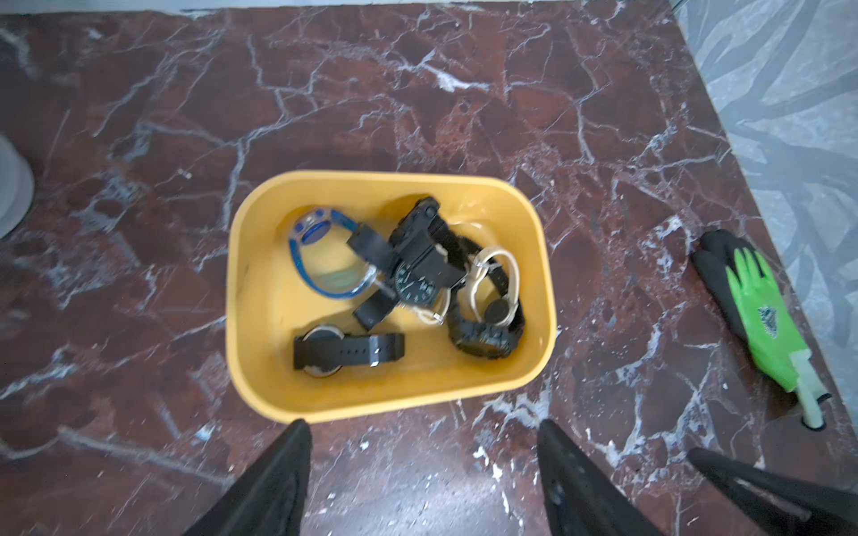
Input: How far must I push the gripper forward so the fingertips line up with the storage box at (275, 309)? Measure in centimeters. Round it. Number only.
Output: 15
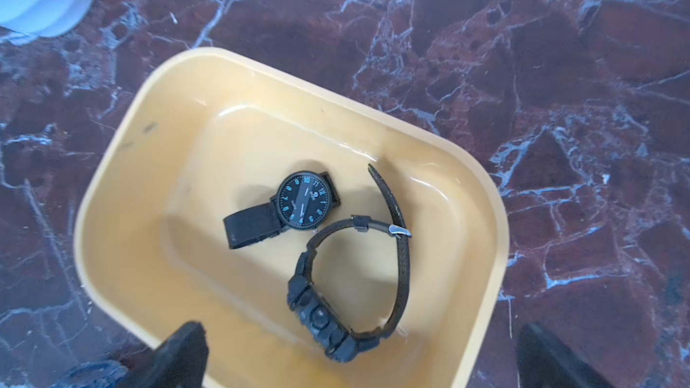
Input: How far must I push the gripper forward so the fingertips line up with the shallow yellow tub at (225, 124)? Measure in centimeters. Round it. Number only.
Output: 19
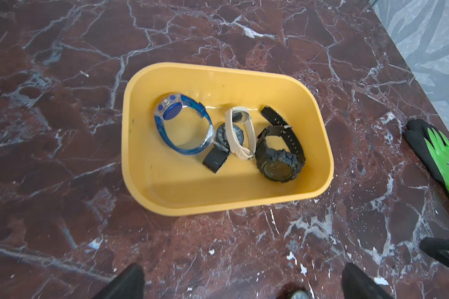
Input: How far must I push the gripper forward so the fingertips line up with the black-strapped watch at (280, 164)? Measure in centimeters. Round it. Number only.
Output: 17
